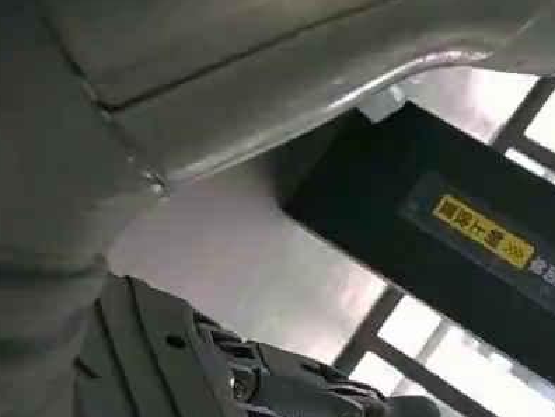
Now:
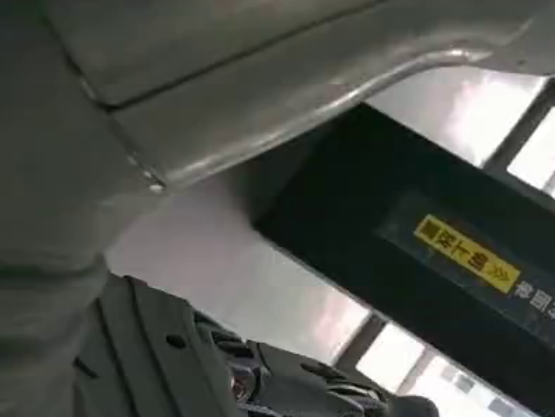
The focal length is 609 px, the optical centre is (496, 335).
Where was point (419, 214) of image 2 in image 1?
[437, 194]
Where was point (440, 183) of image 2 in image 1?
[454, 163]
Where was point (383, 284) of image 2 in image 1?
[404, 261]
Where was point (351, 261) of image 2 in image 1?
[372, 241]
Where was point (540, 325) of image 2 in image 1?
[552, 298]
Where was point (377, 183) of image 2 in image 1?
[396, 164]
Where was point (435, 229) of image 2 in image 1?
[453, 209]
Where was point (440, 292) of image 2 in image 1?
[458, 269]
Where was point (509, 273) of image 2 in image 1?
[524, 249]
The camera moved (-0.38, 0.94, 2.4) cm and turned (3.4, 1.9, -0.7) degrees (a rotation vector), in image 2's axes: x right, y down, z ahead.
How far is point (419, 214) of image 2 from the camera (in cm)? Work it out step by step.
Match in image 1: (437, 194)
Lens distortion: small
Corrected for the turn = (437, 194) rotated by (-3.4, -1.9, 0.7) degrees = (419, 230)
Disparity in y = 230 − 214 = 16 px
Pixels from centre = 230 − 335 = -105 px
Depth = (focal length × move down − pixels from centre × move ahead) ÷ disparity = (609 × 0.94 − (-105) × 2.4) ÷ 16 = (572.46 − (-252)) ÷ 16 = 824.46 ÷ 16 = 51.5 cm
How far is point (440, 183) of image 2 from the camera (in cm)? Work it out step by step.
Match in image 1: (454, 163)
Lens distortion: small
Corrected for the turn = (454, 163) rotated by (-3.4, -1.9, 0.7) degrees = (436, 200)
Disparity in y = 200 − 183 = 17 px
Pixels from centre = 200 − 335 = -135 px
Depth = (focal length × move down − pixels from centre × move ahead) ÷ disparity = (609 × 0.94 − (-135) × 2.4) ÷ 17 = (572.46 − (-324)) ÷ 17 = 896.46 ÷ 17 = 52.7 cm
